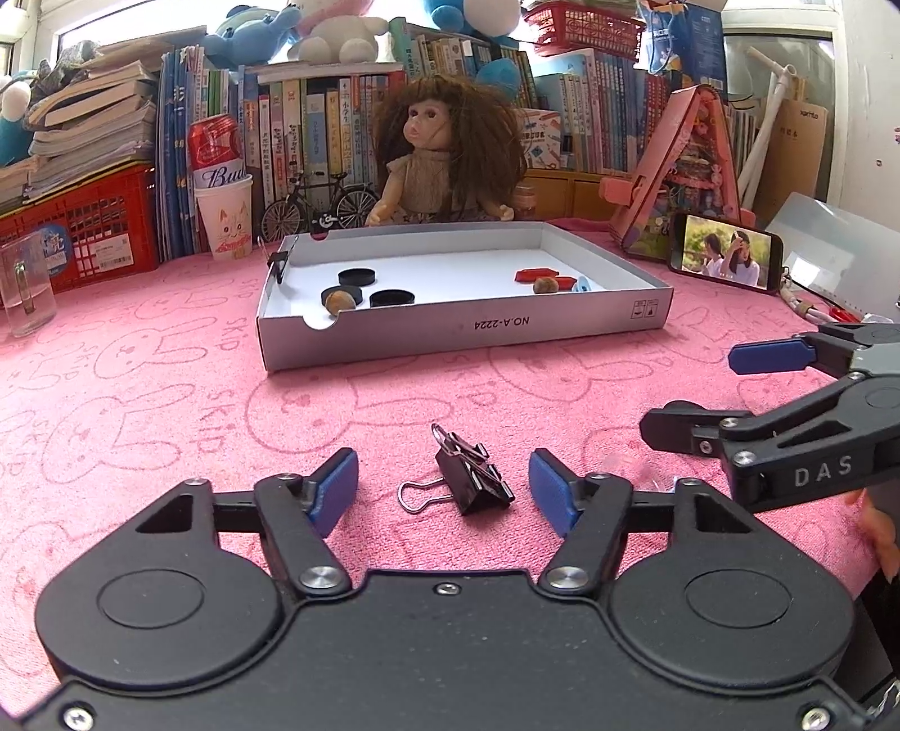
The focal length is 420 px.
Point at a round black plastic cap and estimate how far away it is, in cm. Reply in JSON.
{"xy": [360, 278], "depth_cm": 36.0}
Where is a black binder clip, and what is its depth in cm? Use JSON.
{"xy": [476, 486], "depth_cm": 14.7}
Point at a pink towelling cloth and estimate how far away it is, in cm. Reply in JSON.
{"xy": [145, 387], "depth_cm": 21.7}
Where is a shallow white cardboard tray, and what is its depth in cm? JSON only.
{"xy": [460, 270], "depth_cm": 40.9}
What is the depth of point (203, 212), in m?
0.426
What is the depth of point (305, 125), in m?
0.505
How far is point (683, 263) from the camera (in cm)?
45.1
